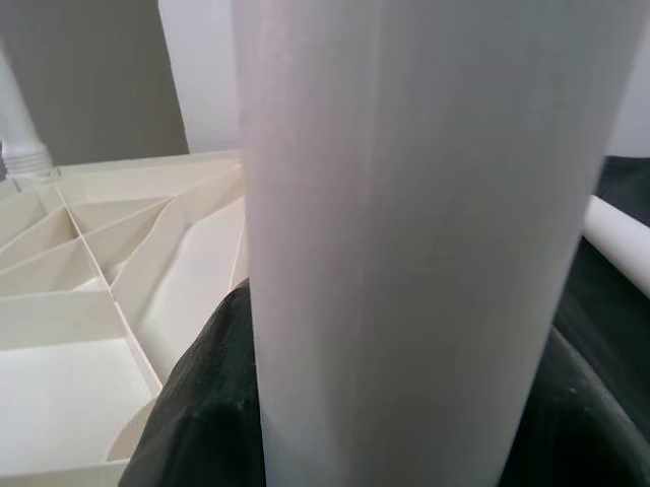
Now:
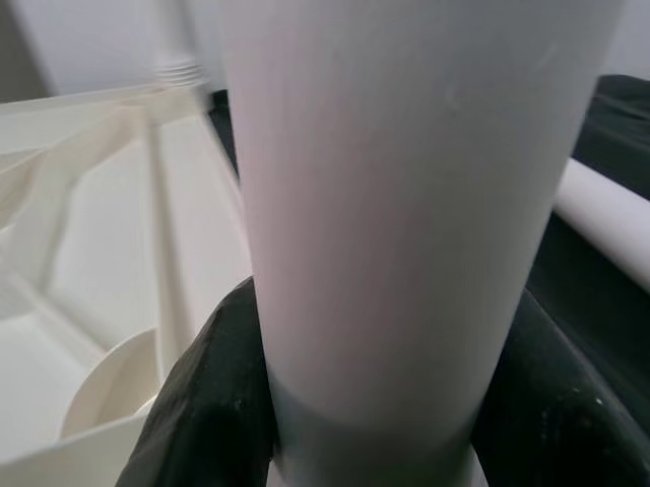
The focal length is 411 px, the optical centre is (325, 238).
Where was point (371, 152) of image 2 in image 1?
[342, 252]
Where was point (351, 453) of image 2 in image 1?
out of view
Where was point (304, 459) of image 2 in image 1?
out of view
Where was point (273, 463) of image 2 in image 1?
out of view
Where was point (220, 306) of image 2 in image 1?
on the gripper
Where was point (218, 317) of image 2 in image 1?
on the gripper
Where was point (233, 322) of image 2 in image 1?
on the gripper
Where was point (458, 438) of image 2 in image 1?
out of view
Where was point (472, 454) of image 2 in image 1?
out of view
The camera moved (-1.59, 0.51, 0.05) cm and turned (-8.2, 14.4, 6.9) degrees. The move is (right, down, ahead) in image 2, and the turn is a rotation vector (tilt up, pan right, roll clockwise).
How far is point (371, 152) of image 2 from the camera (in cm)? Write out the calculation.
Same point in image 1: (342, 252)
Lens distortion: small
Corrected for the turn = (342, 252) rotated by (8.2, -14.4, -6.9) degrees = (235, 197)
Disparity in x = 235 - 371 = -136 px
Pixels from centre = 235 - 325 = -90 px
Depth = (focal length × move right - pixels from centre × move ahead) / disparity = (411 × (-1.59) - (-90) × 0.05) / (-136) = (-653.49 - (-4.5)) / (-136) = -648.99 / (-136) = 4.8 cm
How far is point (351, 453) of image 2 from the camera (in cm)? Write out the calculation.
Same point in image 1: out of view, so can't triangulate
Estimated depth ≈ 6.0 cm
